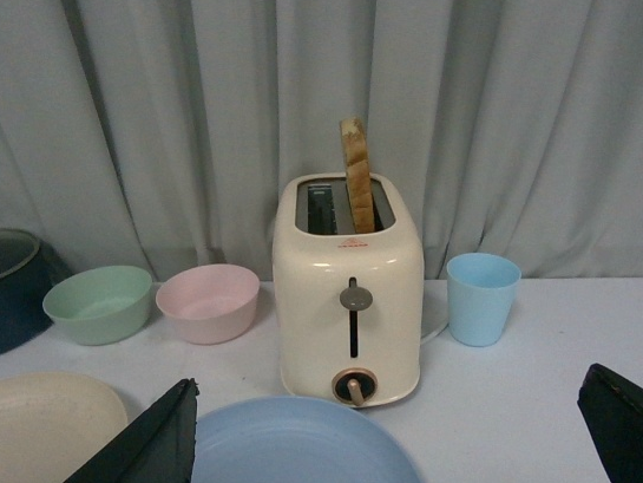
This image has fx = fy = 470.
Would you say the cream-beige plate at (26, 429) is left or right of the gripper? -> left
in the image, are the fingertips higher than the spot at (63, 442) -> yes
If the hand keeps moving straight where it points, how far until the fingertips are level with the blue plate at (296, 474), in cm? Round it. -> 17
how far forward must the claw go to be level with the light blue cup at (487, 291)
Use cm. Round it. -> 32
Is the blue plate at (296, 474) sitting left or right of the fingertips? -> left
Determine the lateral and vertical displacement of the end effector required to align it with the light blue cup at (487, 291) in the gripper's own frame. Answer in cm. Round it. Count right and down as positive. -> (14, 17)
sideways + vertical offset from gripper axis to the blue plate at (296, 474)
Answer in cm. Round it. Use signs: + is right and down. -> (-4, 26)
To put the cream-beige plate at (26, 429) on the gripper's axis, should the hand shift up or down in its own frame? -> down
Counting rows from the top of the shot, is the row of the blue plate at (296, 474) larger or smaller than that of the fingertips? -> larger
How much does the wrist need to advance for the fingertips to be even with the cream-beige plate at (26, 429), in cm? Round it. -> 22
